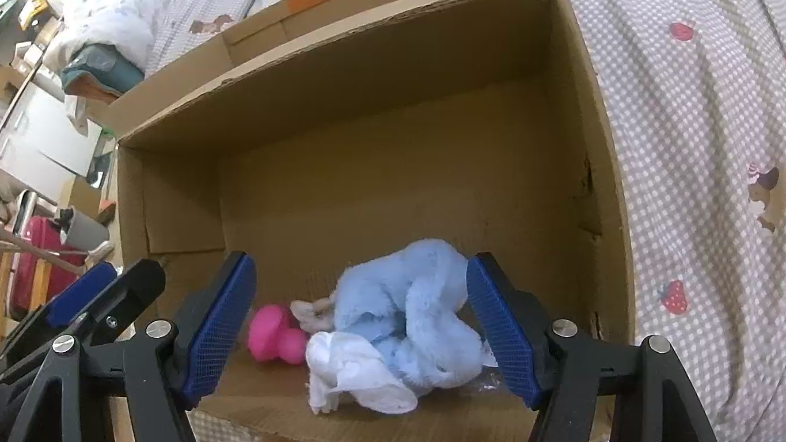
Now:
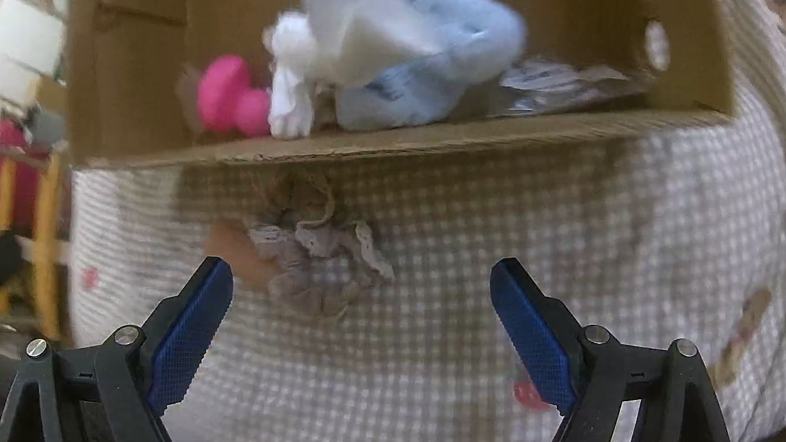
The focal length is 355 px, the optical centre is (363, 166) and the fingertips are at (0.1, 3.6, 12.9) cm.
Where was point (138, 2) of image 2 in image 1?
[181, 242]
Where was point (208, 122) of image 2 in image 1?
[258, 361]
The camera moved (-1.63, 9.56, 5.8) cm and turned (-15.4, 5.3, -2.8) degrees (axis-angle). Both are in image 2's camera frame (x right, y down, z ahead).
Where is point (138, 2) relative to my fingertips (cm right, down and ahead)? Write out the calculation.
Match in image 1: (181, 242)
Lens distortion: too large to triangulate
Depth ≈ 18.4 cm
Right of the camera ≈ -15.1 cm
Down from the camera ≈ -11.1 cm
From the fingertips = (right, down, depth) − fingertips = (-15.1, -11.1, 18.4) − (0.1, 3.6, 12.9) = (-15.2, -14.7, 5.5) cm
Would the fingertips close on that exact spot? no
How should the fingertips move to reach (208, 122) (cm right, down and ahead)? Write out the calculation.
Match in image 1: (258, 361)
Lens distortion: too large to triangulate
Depth ≈ 18.4 cm
Right of the camera ≈ -8.7 cm
Down from the camera ≈ -2.5 cm
From the fingertips = (right, down, depth) − fingertips = (-8.7, -2.5, 18.4) − (0.1, 3.6, 12.9) = (-8.8, -6.1, 5.5) cm
Would the fingertips close on that exact spot? no
